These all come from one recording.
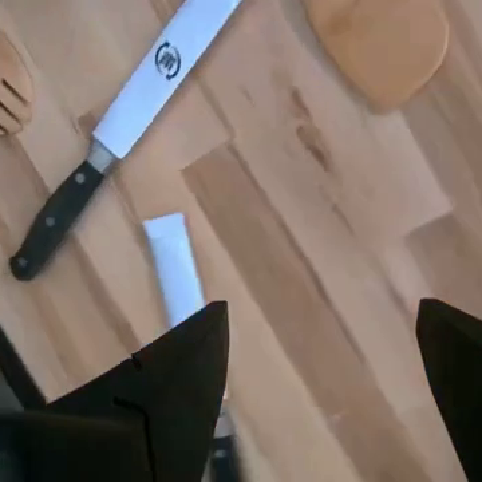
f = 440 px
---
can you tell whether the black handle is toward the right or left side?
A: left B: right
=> A
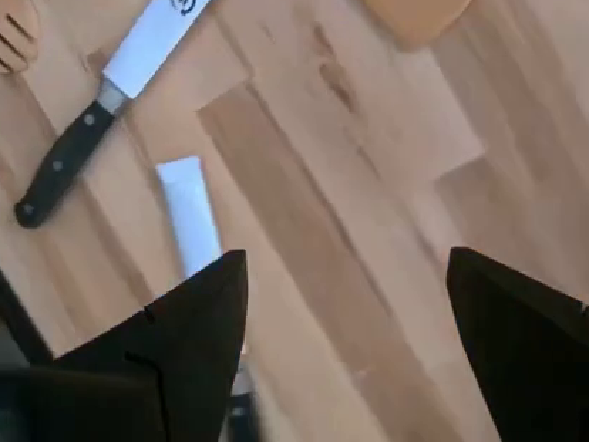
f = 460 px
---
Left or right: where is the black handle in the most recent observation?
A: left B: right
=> A
